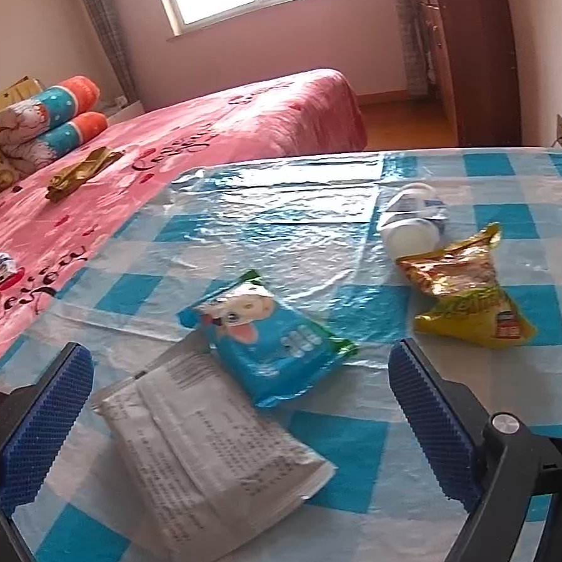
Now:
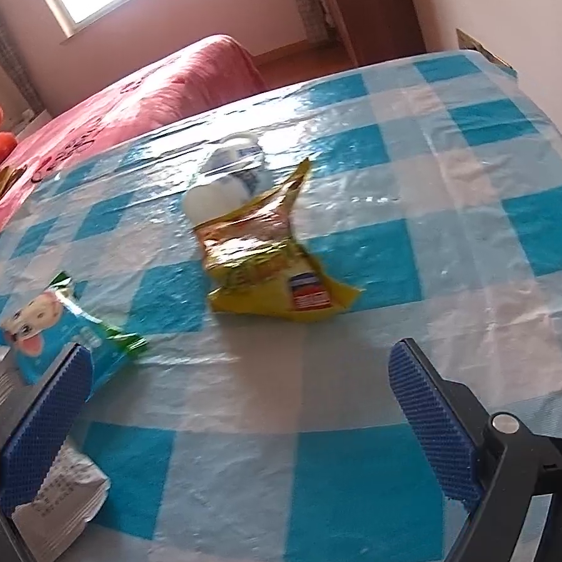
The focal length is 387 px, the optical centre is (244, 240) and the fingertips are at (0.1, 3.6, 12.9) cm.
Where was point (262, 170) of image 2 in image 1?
[447, 222]
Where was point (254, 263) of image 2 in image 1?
[477, 297]
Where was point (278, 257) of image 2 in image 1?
[493, 296]
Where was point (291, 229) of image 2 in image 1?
[495, 277]
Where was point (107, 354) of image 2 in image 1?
[324, 352]
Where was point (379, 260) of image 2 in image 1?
[538, 312]
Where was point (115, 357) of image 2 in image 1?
[330, 356]
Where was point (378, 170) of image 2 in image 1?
[532, 243]
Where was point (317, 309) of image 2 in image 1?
[509, 339]
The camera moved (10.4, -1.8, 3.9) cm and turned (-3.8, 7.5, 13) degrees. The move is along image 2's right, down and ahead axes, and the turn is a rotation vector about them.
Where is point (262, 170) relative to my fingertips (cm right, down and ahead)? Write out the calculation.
In image 1: (447, 222)
Lens distortion: too large to triangulate
Depth by eye ≈ 26.1 cm
Right of the camera = (x − centre x) × depth / focal length = (262 − 244) × 26.1 / 387 = 1.2 cm
Down from the camera = (y − centre y) × depth / focal length = (170 − 240) × 26.1 / 387 = -4.7 cm
From the fingertips = (right, down, depth) − fingertips = (1.2, -4.7, 26.1) − (0.1, 3.6, 12.9) = (1.1, -8.3, 13.2) cm
Between the fingers? no
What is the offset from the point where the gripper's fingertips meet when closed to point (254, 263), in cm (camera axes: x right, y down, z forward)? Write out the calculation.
In image 1: (477, 297)
Lens distortion: too large to triangulate
Depth by eye ≈ 16.8 cm
Right of the camera = (x − centre x) × depth / focal length = (254 − 244) × 16.8 / 387 = 0.4 cm
Down from the camera = (y − centre y) × depth / focal length = (263 − 240) × 16.8 / 387 = 1.0 cm
From the fingertips = (right, down, depth) − fingertips = (0.4, 1.0, 16.8) − (0.1, 3.6, 12.9) = (0.3, -2.6, 3.9) cm
Between the fingers? no
